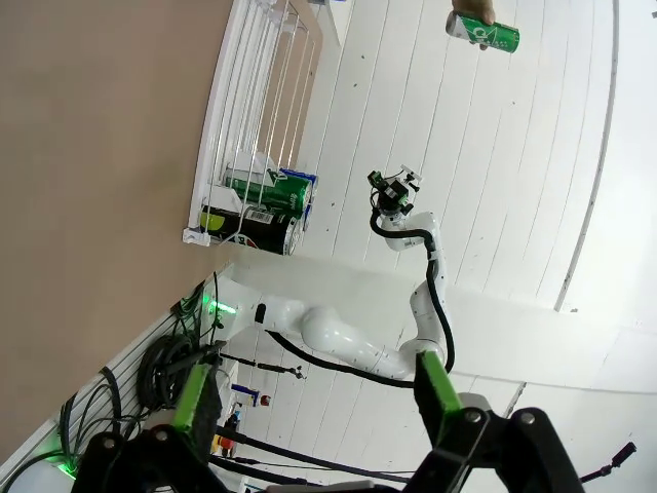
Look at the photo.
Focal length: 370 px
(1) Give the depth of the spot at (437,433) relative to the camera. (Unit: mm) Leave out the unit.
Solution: 118
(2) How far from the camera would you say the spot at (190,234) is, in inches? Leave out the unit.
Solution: 19.3
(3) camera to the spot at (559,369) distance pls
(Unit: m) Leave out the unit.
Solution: 2.210
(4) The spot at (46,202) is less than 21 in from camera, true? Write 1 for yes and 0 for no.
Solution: 1
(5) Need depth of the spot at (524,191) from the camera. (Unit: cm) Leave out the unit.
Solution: 200.8
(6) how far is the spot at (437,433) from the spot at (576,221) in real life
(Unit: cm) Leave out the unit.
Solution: 247.3
